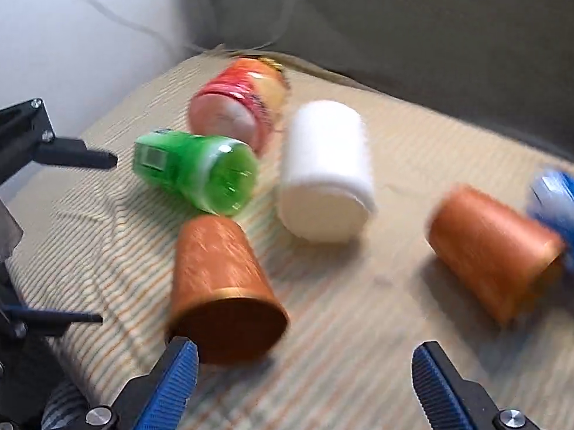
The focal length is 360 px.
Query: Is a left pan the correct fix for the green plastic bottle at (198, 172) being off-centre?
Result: yes
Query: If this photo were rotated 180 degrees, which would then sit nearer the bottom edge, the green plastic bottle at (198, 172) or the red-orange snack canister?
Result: the red-orange snack canister
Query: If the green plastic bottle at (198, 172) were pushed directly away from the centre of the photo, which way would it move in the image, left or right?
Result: left
